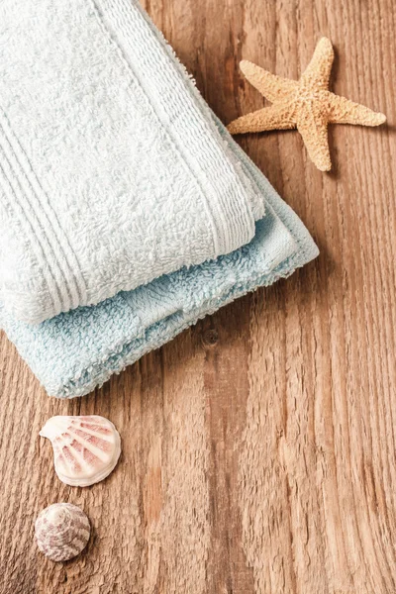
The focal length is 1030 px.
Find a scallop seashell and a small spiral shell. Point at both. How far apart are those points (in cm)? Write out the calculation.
Scallop seashell: at (82, 447), depth ≈ 59.2 cm
Small spiral shell: at (61, 531), depth ≈ 57.3 cm
Offset in the image plane ≈ 4.5 cm
Depth offset = 59.2 - 57.3 = 1.9 cm
Distance = √(offset in the image plane² + depth offset²) = √(4.5² + 1.9²) = 4.9 cm
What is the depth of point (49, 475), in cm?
60.4
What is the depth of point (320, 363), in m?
0.622
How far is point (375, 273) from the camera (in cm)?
63.3
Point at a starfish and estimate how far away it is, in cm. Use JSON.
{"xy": [304, 105], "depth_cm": 63.5}
